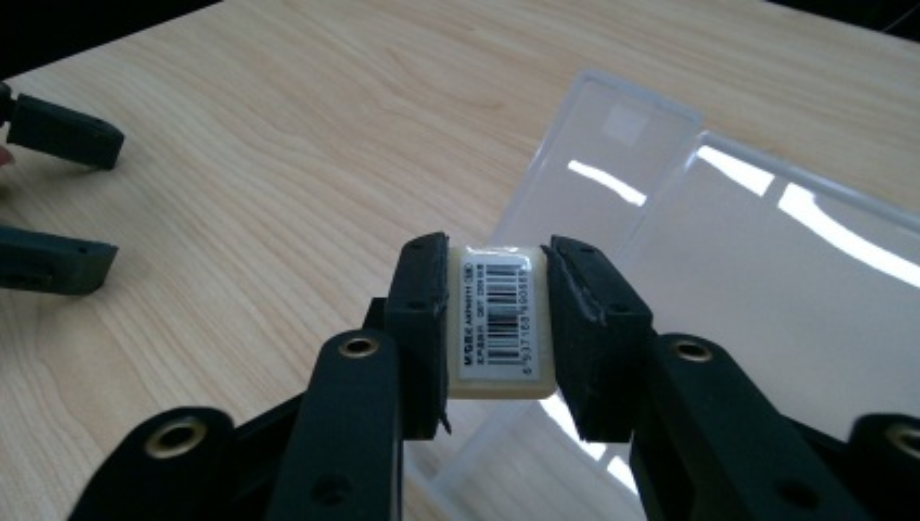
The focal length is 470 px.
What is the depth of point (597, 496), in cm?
14.0
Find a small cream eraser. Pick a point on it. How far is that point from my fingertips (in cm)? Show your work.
Where the fingertips would meet: pixel (496, 287), depth ≈ 11.2 cm
Small cream eraser: pixel (500, 333), depth ≈ 9.4 cm
Forward = object depth − fingertip depth = 9.4 − 11.2 = -1.8 cm
Right of the fingertips ≈ -0.1 cm
Down from the fingertips ≈ 0.8 cm
Total distance = √(forward² + right² + down²) = √((-1.8)² + (-0.1)² + 0.8²) = 2.0 cm
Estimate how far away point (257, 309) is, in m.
0.185
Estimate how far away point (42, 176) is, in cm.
23.9
